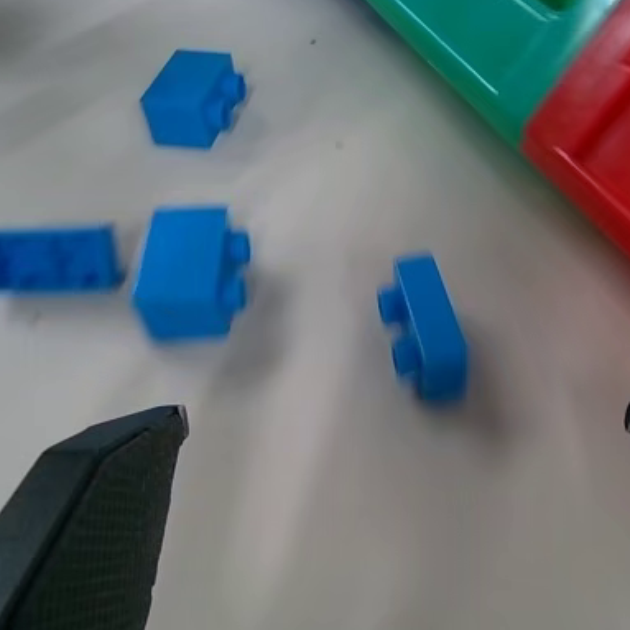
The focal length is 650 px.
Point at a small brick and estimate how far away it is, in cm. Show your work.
Position in the image: (421, 326)
Endpoints: (404, 257), (444, 405)
Size in pixels = √((444 - 404)² + (405 - 257)²) = 153 px
Actual size ≈ 3.6 cm
Depth = focal length · actual size / size in pixels = 650 · 3.6 / 153 = 15.3 cm
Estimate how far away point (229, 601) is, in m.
0.125
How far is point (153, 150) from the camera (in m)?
0.212
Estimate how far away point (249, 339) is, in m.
0.164
